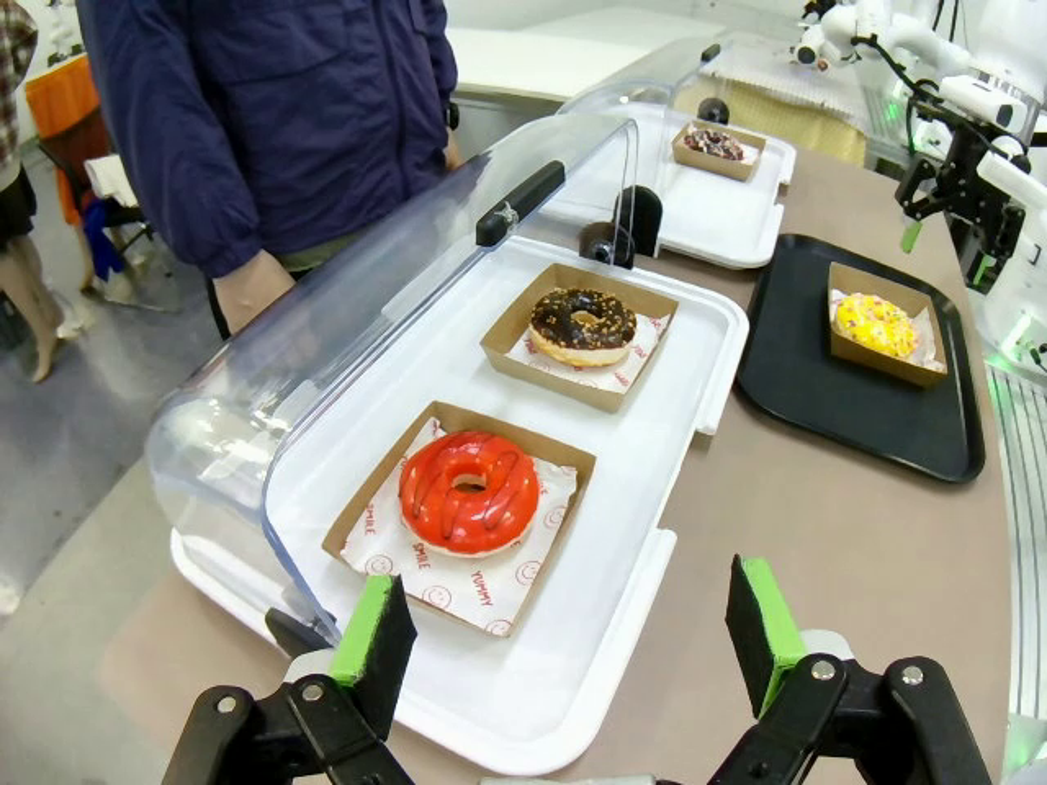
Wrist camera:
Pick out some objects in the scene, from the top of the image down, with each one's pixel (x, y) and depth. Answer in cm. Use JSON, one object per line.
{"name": "orange chair", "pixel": [64, 102], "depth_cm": 159.1}
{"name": "chocolate donut", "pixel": [722, 144], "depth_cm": 82.0}
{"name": "cardboard tray", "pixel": [735, 170], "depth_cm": 79.0}
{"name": "white plastic tray", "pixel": [709, 216], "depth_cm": 71.1}
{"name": "cardboard tray", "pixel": [848, 280], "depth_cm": 59.8}
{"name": "yellow donut", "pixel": [874, 322], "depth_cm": 51.2}
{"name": "chocolate donut", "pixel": [583, 327], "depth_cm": 50.1}
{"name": "cardboard tray", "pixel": [498, 340], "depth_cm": 50.3}
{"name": "black tray", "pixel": [787, 370], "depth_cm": 51.9}
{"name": "cardboard tray", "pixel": [452, 419], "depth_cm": 43.5}
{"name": "clear plastic cover", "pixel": [211, 447], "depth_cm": 23.4}
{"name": "red donut", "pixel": [470, 493], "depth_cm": 38.5}
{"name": "white plastic tray", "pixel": [532, 700], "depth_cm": 31.4}

